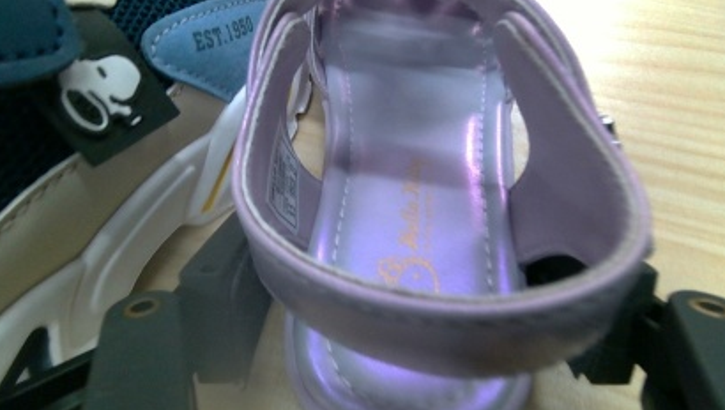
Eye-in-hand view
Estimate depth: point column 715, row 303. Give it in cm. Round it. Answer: 6
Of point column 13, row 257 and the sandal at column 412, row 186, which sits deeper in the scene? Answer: sandal at column 412, row 186
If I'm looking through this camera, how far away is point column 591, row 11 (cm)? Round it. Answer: 16
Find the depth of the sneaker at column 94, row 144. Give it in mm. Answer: 64
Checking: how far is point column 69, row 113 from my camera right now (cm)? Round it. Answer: 6
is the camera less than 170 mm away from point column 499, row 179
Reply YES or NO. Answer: YES
